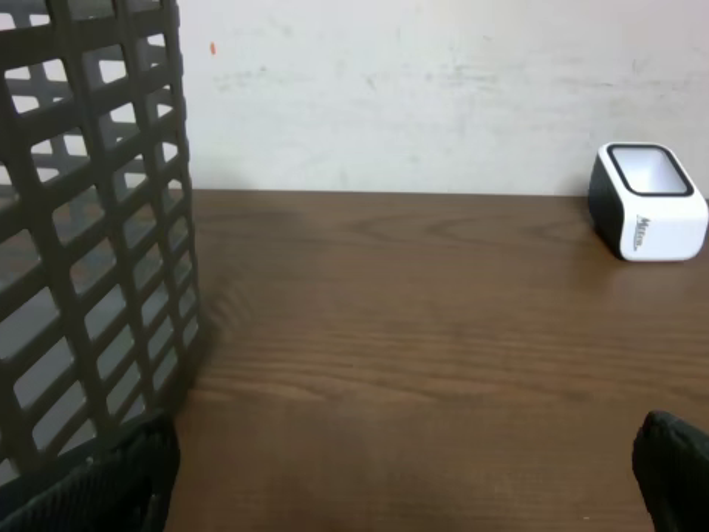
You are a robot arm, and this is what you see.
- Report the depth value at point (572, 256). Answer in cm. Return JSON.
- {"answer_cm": 47.5}
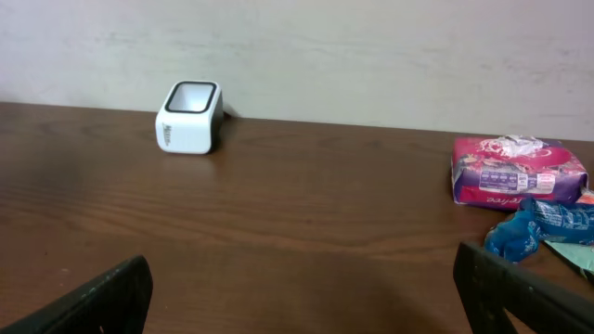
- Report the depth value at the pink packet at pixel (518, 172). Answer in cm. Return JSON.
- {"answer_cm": 35.4}
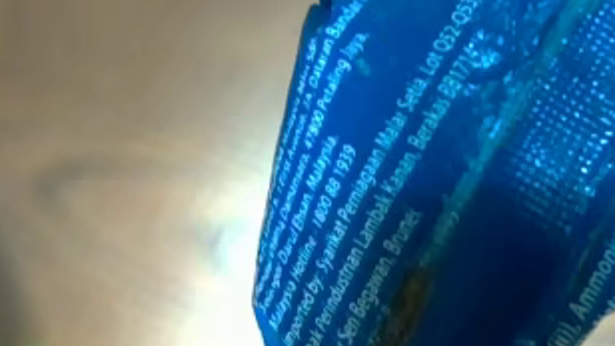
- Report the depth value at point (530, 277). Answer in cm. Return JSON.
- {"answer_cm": 5.9}
